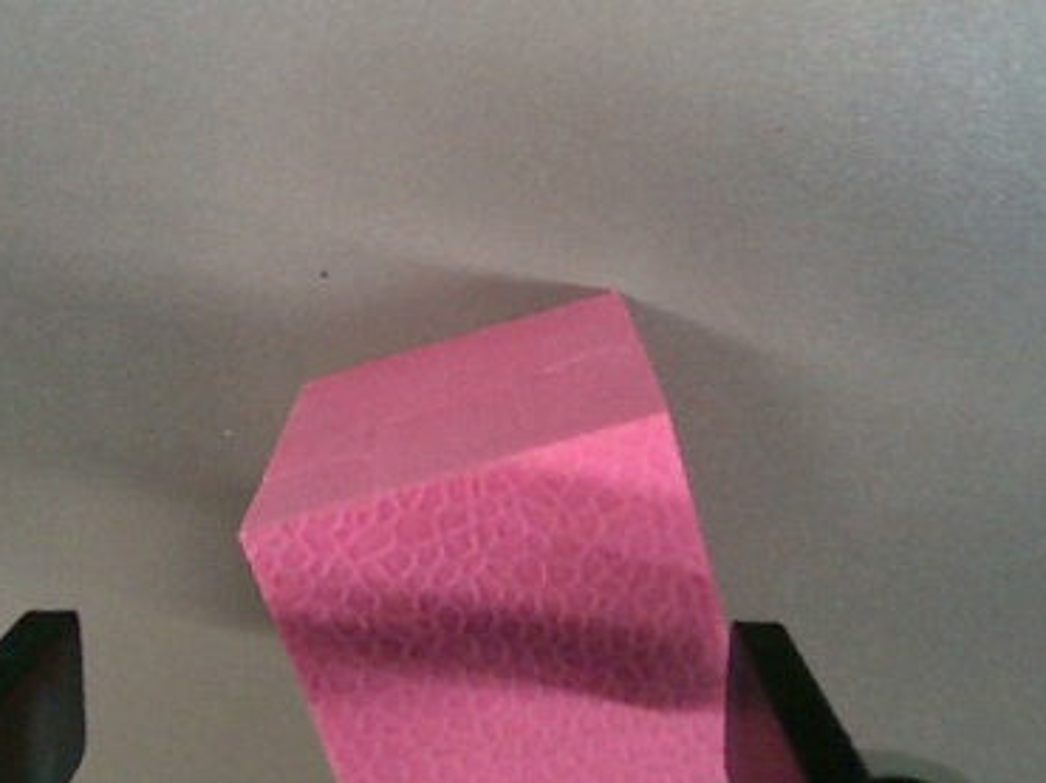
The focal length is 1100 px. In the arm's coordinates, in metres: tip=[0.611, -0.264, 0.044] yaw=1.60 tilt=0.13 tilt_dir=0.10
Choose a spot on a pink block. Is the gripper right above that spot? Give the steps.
Pink block: at (476, 546)
Where the gripper would land: (406, 675)
Gap right in the image: about 0.011 m
Gap up in the image: about 0.025 m
Image right, in the arm's axes = (cos(yaw), sin(yaw)) = (cos(1.60), sin(1.60)) = (-0.029, 1.000)
Image up, in the arm's axes = (-sin(yaw), cos(yaw)) = (-1.000, -0.029)
Move = gap right * image right + gap up * image up = 0.011 * (-0.029, 1.000) + 0.025 * (-1.000, -0.029) = (-0.025, 0.010) m
Goal = tip + move = (0.611, -0.264) + (-0.025, 0.010) = (0.586, -0.254) m
Length of the move = sqrt((-0.025)^2 + 0.010^2) = 0.027 m
Lined up (within 0.02 m)? 0.027 >= 0.02, so no
